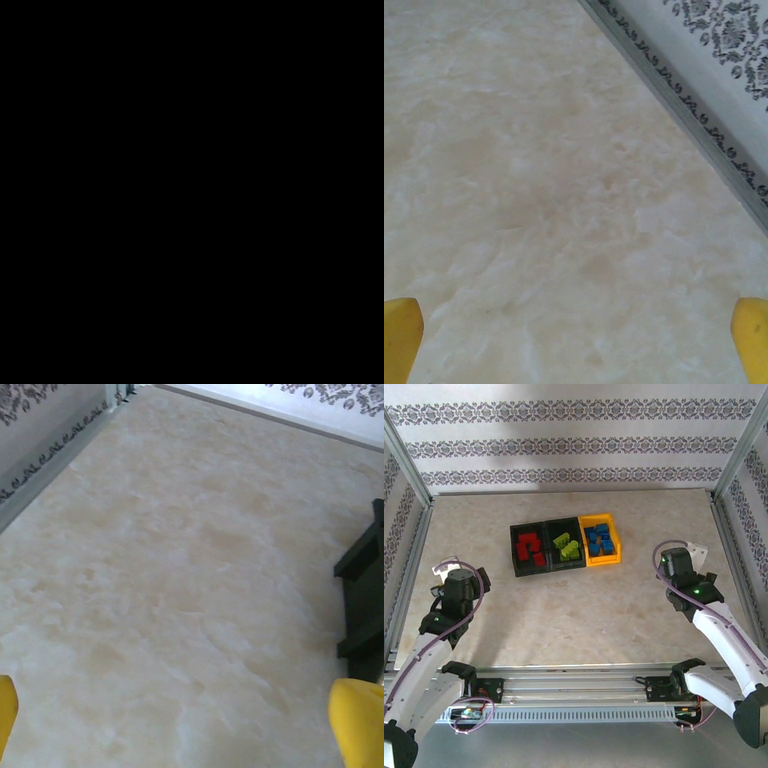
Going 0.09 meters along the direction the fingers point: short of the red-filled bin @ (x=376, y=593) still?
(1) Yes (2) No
(1)
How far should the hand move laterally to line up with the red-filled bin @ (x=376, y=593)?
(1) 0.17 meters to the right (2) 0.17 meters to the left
(1)
